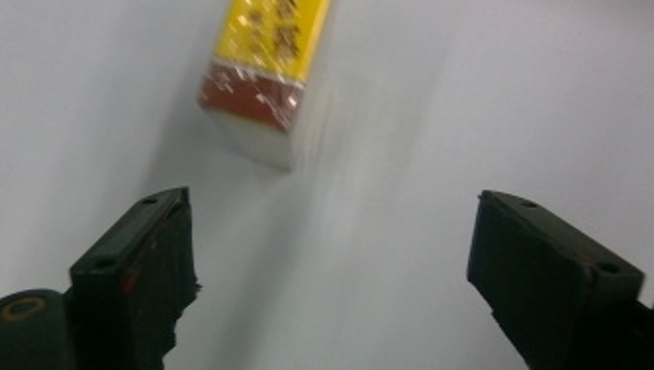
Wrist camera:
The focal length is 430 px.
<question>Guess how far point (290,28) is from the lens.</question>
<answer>10.0cm</answer>
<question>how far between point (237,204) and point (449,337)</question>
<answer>12.8cm</answer>
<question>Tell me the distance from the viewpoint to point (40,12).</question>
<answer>21.8cm</answer>
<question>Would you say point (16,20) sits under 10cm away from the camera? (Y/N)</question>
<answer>N</answer>
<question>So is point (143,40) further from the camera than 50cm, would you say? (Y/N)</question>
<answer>N</answer>
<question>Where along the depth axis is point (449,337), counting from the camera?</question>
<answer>21.9cm</answer>
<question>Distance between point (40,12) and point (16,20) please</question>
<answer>1.3cm</answer>
